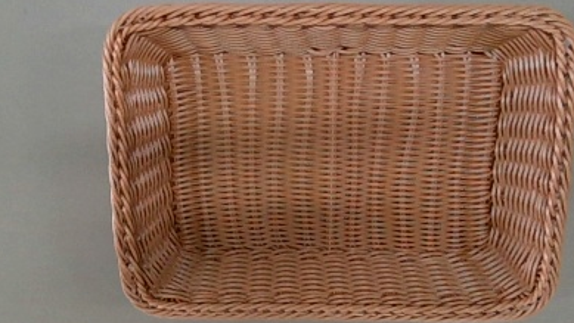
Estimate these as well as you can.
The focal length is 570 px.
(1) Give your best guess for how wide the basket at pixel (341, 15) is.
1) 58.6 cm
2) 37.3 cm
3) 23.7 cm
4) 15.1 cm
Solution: 3) 23.7 cm
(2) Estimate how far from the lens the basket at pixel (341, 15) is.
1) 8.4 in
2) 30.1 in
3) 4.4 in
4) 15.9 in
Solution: 4) 15.9 in
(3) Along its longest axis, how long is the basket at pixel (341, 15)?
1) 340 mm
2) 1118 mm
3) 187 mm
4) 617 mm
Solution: 1) 340 mm
